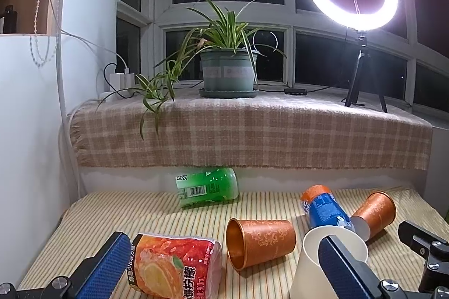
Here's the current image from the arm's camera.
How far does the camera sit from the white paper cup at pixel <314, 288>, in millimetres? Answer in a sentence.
In camera coordinates, the white paper cup at pixel <314, 288> has a depth of 202 millimetres.
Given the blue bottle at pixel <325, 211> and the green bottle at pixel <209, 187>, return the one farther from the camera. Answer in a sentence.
Depth comparison of the blue bottle at pixel <325, 211> and the green bottle at pixel <209, 187>: the farther is the green bottle.
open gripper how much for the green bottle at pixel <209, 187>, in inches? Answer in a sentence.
The green bottle at pixel <209, 187> has a width of 2.4 inches.
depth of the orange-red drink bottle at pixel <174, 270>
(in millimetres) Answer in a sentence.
The orange-red drink bottle at pixel <174, 270> appears at a camera distance of 218 millimetres.
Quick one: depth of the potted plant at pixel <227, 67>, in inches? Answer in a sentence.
The potted plant at pixel <227, 67> is at a depth of 19.3 inches.
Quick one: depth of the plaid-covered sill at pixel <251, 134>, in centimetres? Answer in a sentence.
Looking through the camera, the plaid-covered sill at pixel <251, 134> is about 45.3 centimetres away.
